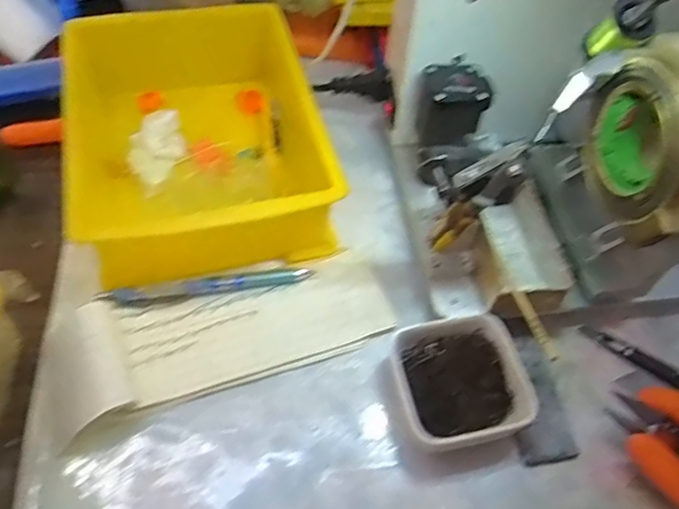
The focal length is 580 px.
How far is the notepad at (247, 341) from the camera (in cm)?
39.4
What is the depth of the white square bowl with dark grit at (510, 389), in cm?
37.6
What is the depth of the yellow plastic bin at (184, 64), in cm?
46.9
